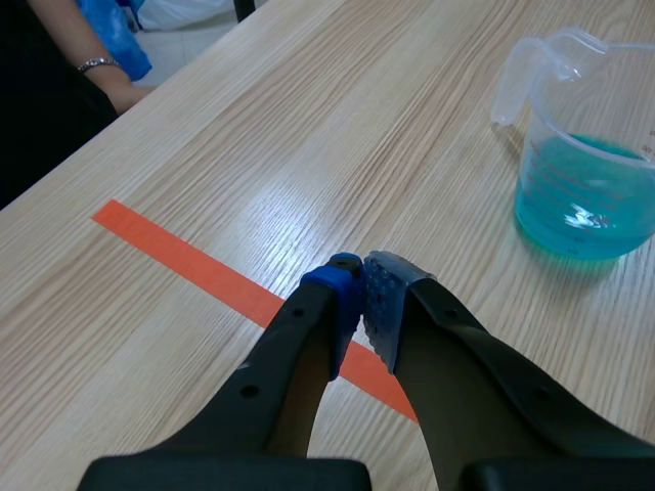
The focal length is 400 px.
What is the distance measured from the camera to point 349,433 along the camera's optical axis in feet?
0.65

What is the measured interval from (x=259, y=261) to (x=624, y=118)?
22.8cm

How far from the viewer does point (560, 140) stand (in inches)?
7.57

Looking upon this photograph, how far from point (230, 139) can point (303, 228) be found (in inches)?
4.14

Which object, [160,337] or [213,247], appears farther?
[213,247]

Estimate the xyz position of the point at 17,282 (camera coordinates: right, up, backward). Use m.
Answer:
(-0.200, -0.018, -0.255)

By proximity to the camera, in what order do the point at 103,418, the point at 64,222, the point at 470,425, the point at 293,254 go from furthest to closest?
1. the point at 64,222
2. the point at 293,254
3. the point at 103,418
4. the point at 470,425

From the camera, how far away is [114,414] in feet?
0.69

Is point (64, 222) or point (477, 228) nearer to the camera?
point (477, 228)

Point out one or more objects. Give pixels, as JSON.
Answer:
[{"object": "blue beaker", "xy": [588, 189]}]

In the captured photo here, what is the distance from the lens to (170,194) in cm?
28.6

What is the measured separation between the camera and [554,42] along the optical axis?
0.23 meters

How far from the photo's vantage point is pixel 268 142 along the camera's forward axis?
0.31 metres

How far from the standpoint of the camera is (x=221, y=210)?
27.6 cm

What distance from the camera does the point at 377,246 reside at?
254mm

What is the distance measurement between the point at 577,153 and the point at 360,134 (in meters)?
0.16

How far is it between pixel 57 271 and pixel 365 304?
236mm

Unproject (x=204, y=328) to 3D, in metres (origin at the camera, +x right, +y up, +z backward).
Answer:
(-0.073, -0.043, -0.232)
